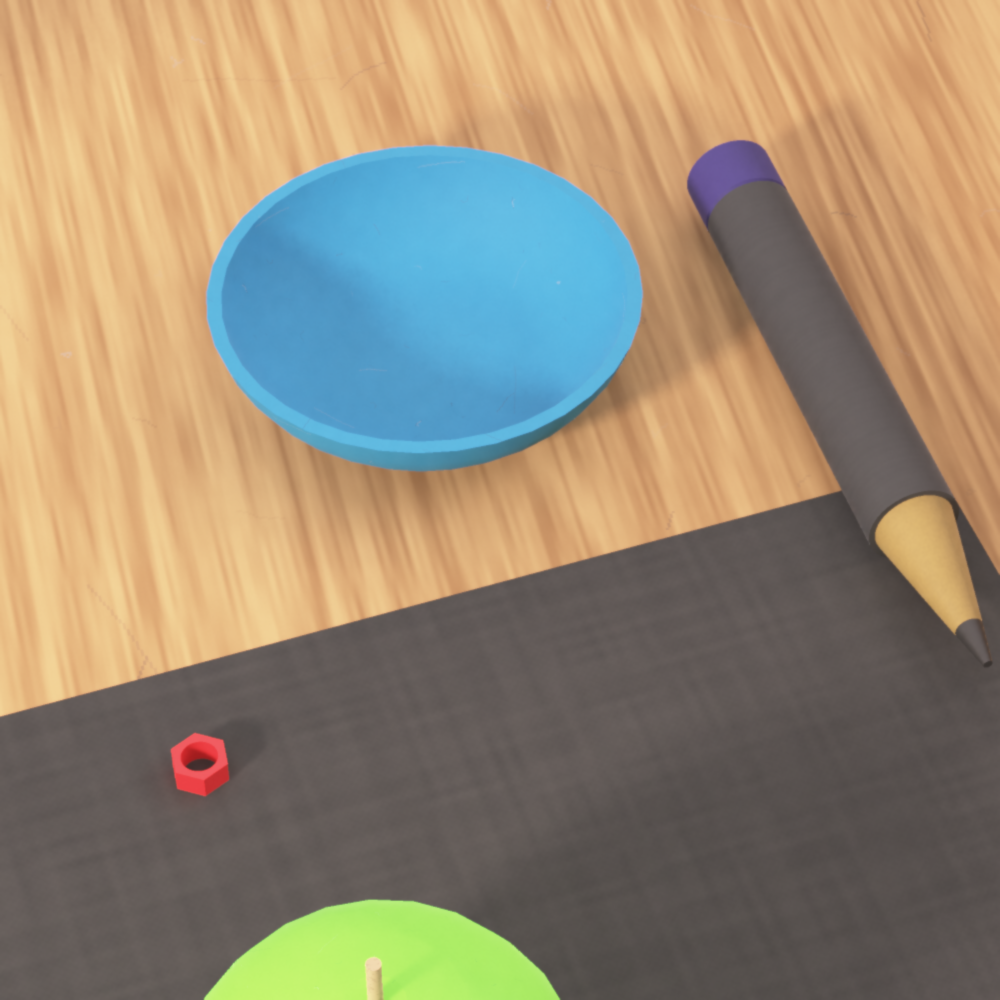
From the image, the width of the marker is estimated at 18 mm.
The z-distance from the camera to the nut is 652 mm.
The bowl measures 87 mm across.
